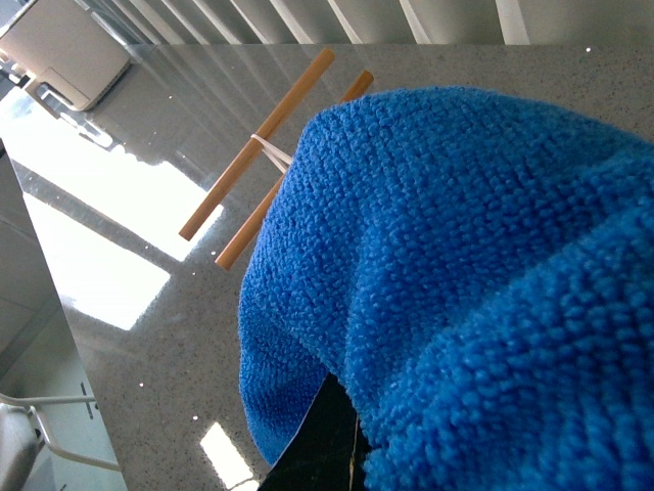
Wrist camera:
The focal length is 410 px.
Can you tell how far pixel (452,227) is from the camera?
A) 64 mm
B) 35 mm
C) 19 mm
A) 64 mm
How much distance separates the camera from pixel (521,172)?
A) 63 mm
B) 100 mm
A) 63 mm
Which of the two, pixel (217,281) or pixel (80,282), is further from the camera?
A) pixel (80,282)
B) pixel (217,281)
A) pixel (80,282)
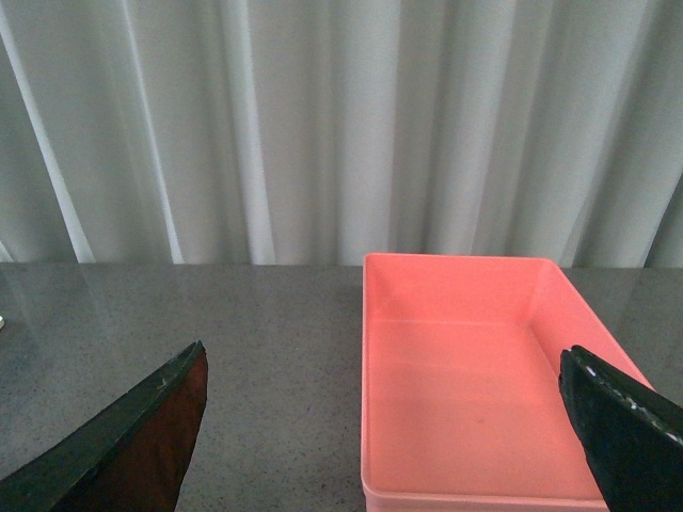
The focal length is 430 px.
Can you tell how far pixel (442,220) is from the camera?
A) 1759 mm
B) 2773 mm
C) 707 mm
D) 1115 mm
C) 707 mm
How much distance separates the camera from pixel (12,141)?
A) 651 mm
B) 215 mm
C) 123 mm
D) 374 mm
A) 651 mm
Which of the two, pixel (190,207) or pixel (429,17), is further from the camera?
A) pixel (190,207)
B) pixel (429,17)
A) pixel (190,207)
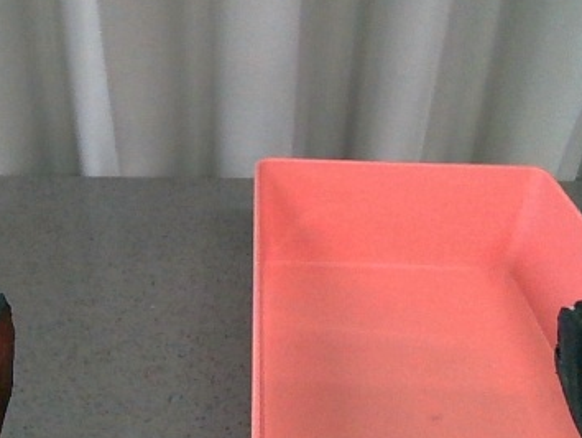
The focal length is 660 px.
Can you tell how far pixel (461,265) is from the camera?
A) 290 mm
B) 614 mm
B) 614 mm
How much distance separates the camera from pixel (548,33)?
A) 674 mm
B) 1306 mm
A) 674 mm
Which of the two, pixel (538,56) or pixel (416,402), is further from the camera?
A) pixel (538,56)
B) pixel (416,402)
A) pixel (538,56)
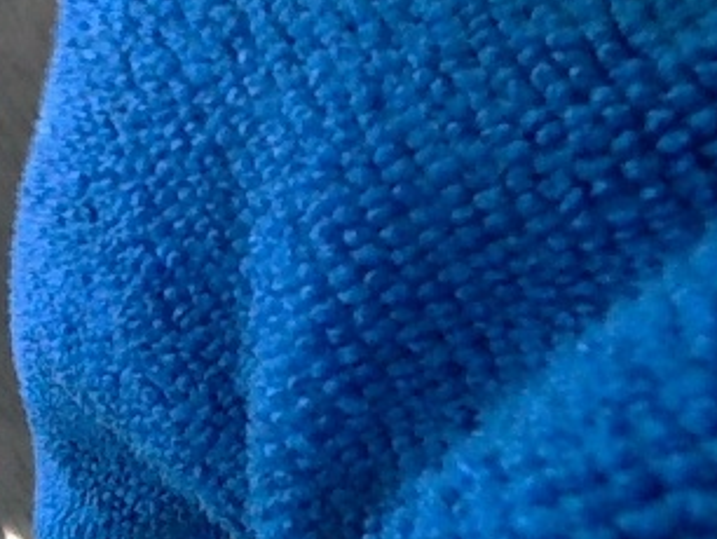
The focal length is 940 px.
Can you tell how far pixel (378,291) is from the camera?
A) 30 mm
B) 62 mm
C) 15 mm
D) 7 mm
B) 62 mm
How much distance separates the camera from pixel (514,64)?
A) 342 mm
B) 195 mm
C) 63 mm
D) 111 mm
C) 63 mm
